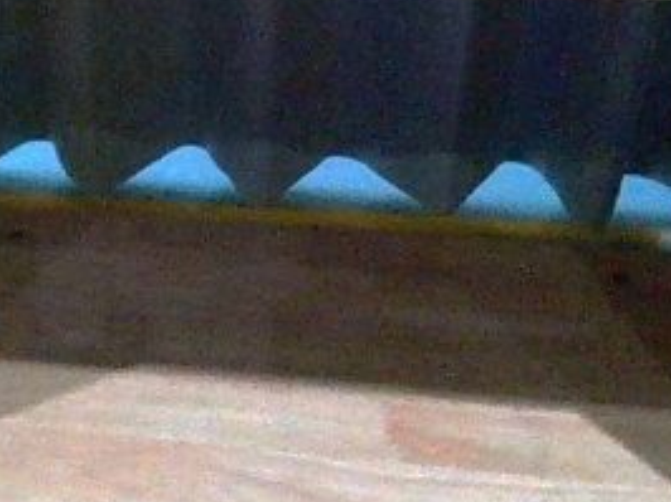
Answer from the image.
What depth would a depth sensor at the camera report for the point at (394, 409)?
=> 64.6 cm
From the viewpoint of this shot, is the point at (218, 480) under 110 cm away?
=> yep
Which is at a greater distance from the camera, the point at (647, 339) or the point at (137, 437)?
=> the point at (647, 339)
So how far is the point at (394, 409) from the point at (422, 435)?
=> 2.6 cm
Tell me how far into the scene the point at (422, 435) sits, measured from the camera.
=> 63.0 cm
